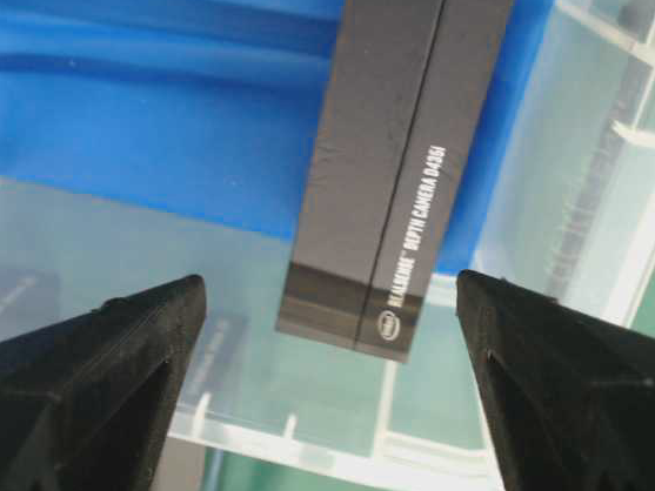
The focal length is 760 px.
Checking: how far is the point at [164, 135] from my camera right now in centimeters? No need to be exact. Don't use digits.
Thirty-six centimetres.

I'd like the distance from the camera to the point at [425, 263]. (Unit: centimeters) No need to be exact. Don't use digits.
Twenty-seven centimetres.

How far from the camera would you say the box at [400, 155] is in centimeters? No need to be exact. Don't use digits. Answer 'NOT_FOUND' if you can't see it.
Twenty-six centimetres.

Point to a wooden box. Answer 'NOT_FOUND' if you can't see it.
NOT_FOUND

